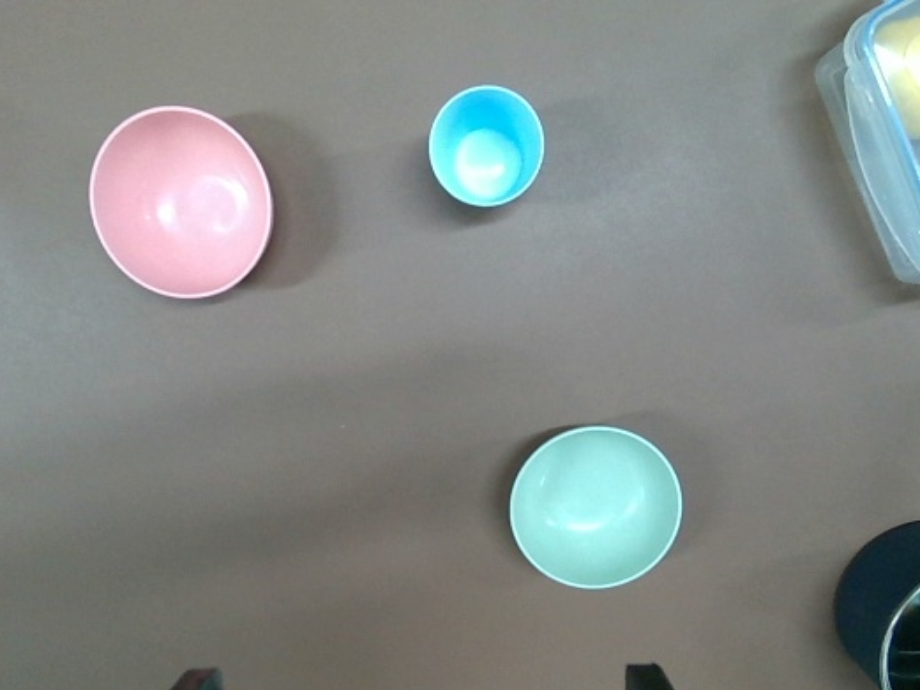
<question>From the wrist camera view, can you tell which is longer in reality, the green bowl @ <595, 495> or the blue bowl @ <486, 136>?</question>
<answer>The green bowl.</answer>
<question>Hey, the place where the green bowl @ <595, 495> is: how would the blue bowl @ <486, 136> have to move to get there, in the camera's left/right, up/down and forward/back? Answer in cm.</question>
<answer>Right 9.4cm; down 27.8cm; forward 6.6cm.</answer>
